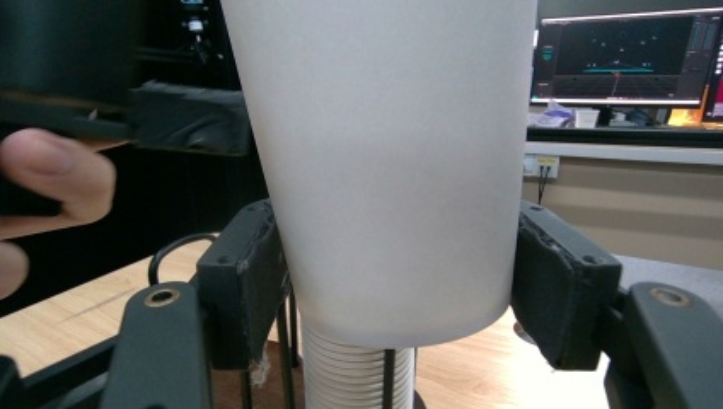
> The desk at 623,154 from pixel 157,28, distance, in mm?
That's roughly 1572 millimetres.
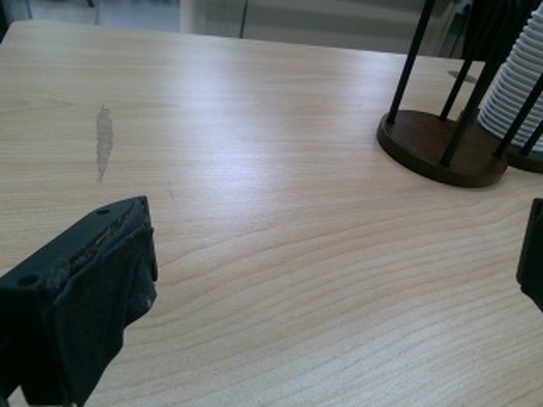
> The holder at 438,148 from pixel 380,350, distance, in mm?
That's roughly 192 millimetres.
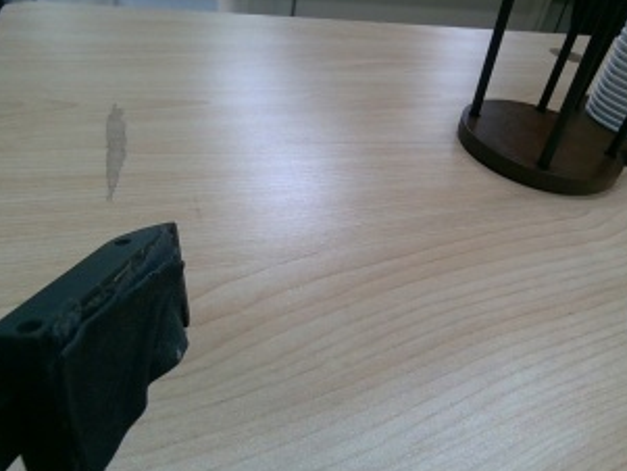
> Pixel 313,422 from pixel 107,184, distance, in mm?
That's roughly 146 millimetres.
